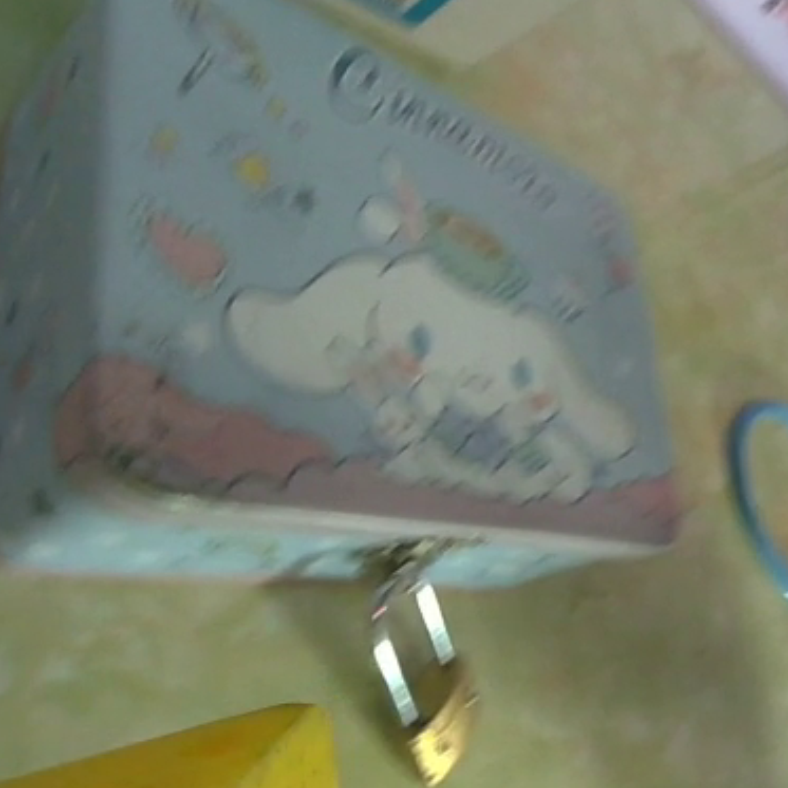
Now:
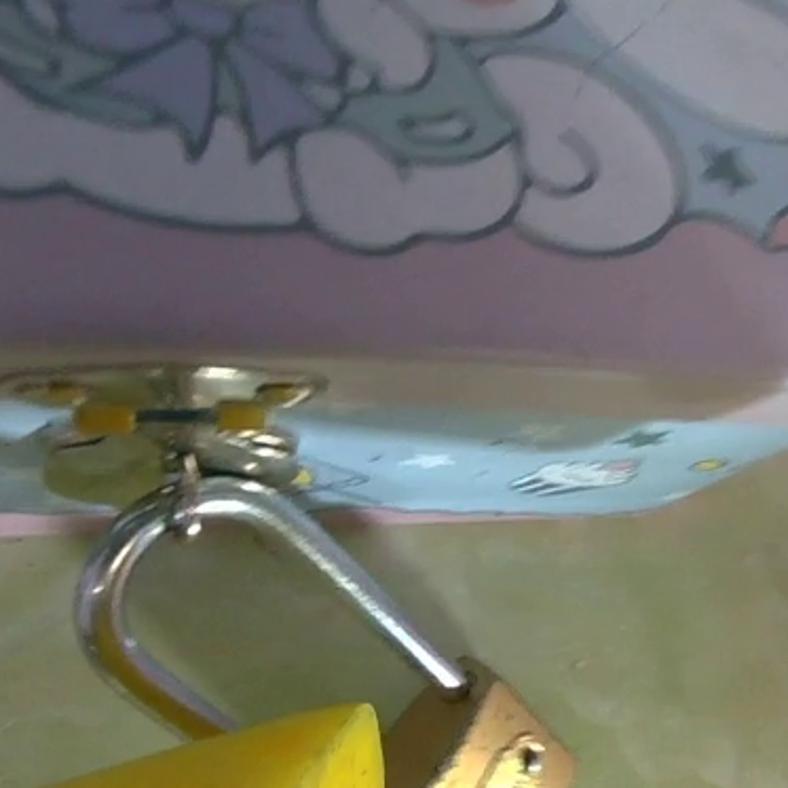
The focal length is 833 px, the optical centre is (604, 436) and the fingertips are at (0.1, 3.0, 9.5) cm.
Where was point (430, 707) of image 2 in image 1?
[434, 669]
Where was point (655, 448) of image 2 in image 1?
[540, 564]
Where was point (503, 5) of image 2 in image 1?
[544, 410]
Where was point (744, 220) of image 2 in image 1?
[606, 489]
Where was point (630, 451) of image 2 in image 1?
[531, 564]
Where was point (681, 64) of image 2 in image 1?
[590, 429]
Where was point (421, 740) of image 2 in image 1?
[432, 687]
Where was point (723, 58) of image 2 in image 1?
[601, 425]
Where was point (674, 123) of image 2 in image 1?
[588, 453]
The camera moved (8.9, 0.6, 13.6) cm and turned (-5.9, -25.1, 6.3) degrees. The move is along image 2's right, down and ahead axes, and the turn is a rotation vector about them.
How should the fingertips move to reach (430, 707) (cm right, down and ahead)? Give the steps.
In image 1: (434, 669)
Lens distortion: small
Corrected for the turn = (434, 669) rotated by (5.9, 25.1, -6.3) degrees = (826, 577)
Shift in x = 826 - 430 = 396 px
Pixels from centre = 826 - 604 = 222 px
Depth = (focal length · move right - pixels from centre · move ahead) / shift = (833 · 8.9 - 222 · 13.6) / 396 = (7413.7 - 3019.2) / 396 = 4394.5 / 396 = 11.1 cm
Right of the camera = (x - centre x) · depth / focal length = (430 - 604) · 11.1 / 833 = -2.3 cm
Down from the camera = (y - centre y) · depth / focal length = (707 - 436) · 11.1 / 833 = 3.6 cm
Offset = (right, down, depth) - fingertips = (-2.3, 3.6, 11.1) - (0.1, 3.0, 9.5) = (-2.4, 0.6, 1.6) cm
Between the fingers? maybe
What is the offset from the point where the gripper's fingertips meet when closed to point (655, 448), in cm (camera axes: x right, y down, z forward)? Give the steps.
In image 1: (540, 564)
Lens distortion: small
Corrected for the turn = (540, 564) rotated by (5.9, 25.1, -6.3) degrees = (928, 467)
Shift in x = 928 - 655 = 273 px
Pixels from centre = 928 - 604 = 324 px
Depth = (focal length · move right - pixels from centre · move ahead) / shift = (833 · 8.9 - 324 · 13.6) / 273 = (7413.7 - 4406.4) / 273 = 3007.3 / 273 = 11.0 cm
Right of the camera = (x - centre x) · depth / focal length = (655 - 604) · 11.0 / 833 = 0.7 cm
Down from the camera = (y - centre y) · depth / focal length = (448 - 436) · 11.0 / 833 = 0.2 cm
Offset = (right, down, depth) - fingertips = (0.7, 0.2, 11.0) - (0.1, 3.0, 9.5) = (0.6, -2.8, 1.5) cm
Between the fingers? no
